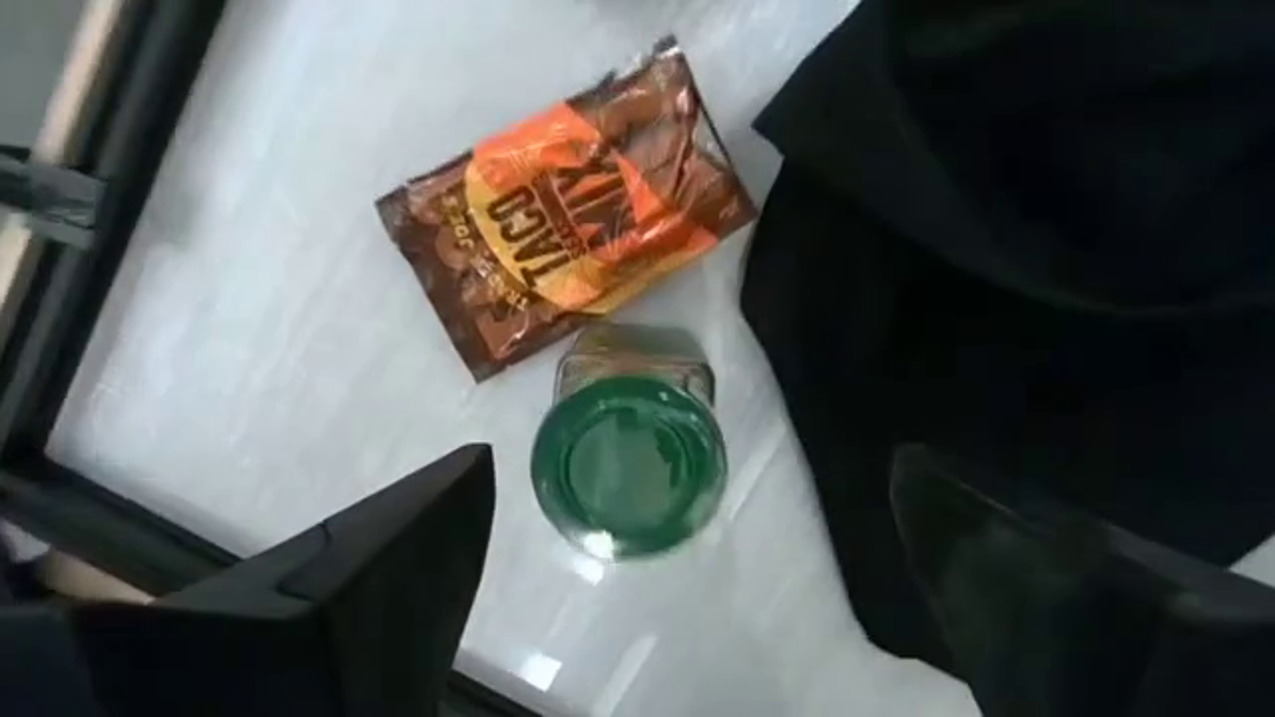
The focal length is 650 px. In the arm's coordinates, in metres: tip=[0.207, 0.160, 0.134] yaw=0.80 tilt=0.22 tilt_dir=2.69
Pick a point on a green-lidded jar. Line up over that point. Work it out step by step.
Green-lidded jar: pixel (630, 447)
Where the gripper would land: (699, 426)
Offset right in the picture ≈ -0.016 m
Offset up in the picture ≈ -0.005 m
Picture right, in the arm's axes = (cos(yaw), sin(yaw)) = (cos(0.80), sin(0.80)) = (0.697, 0.717)
Picture up, in the arm's axes = (-sin(yaw), cos(yaw)) = (-0.717, 0.697)
Move = offset right × picture right + offset up × picture up = -0.016 × (0.697, 0.717) + (-0.005) × (-0.717, 0.697) = (-0.008, -0.015) m
New position = tip + move = (0.207, 0.160) + (-0.008, -0.015) = (0.199, 0.145) m
Distance to move = √((-0.008)² + (-0.015)²) = 0.017 m
Lined up before moving (within 0.02 m)? 0.017 < 0.02, so yes
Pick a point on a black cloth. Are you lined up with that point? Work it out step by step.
Black cloth: pixel (1011, 279)
Where the gripper would land: (699, 426)
Offset right in the picture ≈ 0.080 m
Offset up in the picture ≈ 0.031 m
Picture right, in the arm's axes = (cos(yaw), sin(yaw)) = (cos(0.80), sin(0.80)) = (0.697, 0.717)
Picture up, in the arm's axes = (-sin(yaw), cos(yaw)) = (-0.717, 0.697)
Move = offset right × picture right + offset up × picture up = 0.080 × (0.697, 0.717) + 0.031 × (-0.717, 0.697) = (0.034, 0.079) m
New position = tip + move = (0.207, 0.160) + (0.034, 0.079) = (0.241, 0.239) m
Distance to move = √(0.034² + 0.079²) = 0.086 m
Lined up (within 0.02 m)? 0.086 ≥ 0.02, so no
